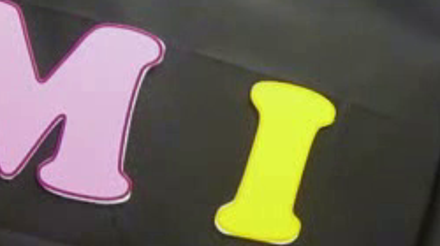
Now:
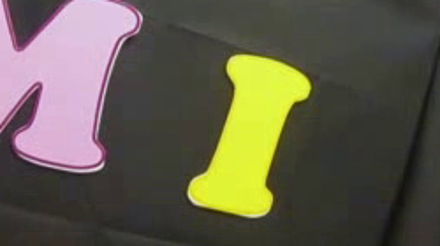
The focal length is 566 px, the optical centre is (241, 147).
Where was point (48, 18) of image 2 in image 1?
[69, 49]
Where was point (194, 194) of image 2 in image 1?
[222, 222]
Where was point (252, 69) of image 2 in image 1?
[276, 95]
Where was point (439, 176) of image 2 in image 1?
out of view
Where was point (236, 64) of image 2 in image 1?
[260, 90]
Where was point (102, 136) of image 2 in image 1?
[128, 166]
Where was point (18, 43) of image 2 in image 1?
[40, 74]
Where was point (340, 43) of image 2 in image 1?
[363, 65]
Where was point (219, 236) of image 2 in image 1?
out of view
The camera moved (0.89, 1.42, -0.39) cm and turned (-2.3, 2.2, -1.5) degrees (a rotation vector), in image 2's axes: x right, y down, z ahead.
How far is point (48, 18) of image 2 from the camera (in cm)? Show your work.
In image 1: (69, 49)
Lens distortion: too large to triangulate
Depth ≈ 91.8 cm
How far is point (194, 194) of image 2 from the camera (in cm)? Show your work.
In image 1: (222, 222)
Lens distortion: too large to triangulate
Depth ≈ 102.5 cm
